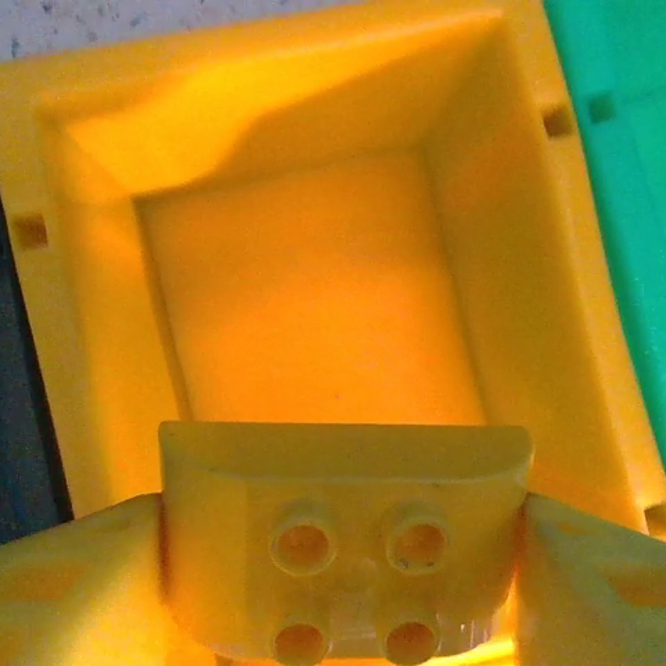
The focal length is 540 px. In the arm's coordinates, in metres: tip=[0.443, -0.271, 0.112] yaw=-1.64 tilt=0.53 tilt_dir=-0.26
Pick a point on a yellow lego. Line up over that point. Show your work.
Yellow lego: pixel (347, 541)
Spot straight below the gripper: (340, 530)
Offset right in the picture: about -0.001 m
Offset up in the picture: about 0.003 m
Picture right, in the arm's axes = (cos(yaw), sin(yaw)) = (cos(-1.64), sin(-1.64)) = (-0.069, -0.998)
Picture up, in the arm's axes = (-sin(yaw), cos(yaw)) = (0.998, -0.069)
Move = offset right * picture right + offset up * picture up = -0.001 * (-0.069, -0.998) + 0.003 * (0.998, -0.069) = (0.003, 0.001) m
Goal = tip + move = (0.443, -0.271) + (0.003, 0.001) = (0.446, -0.270) m
Distance to move = sqrt(0.003^2 + 0.001^2) = 0.003 m
Already lined up (within 0.02 m)? 0.003 < 0.02, so yes
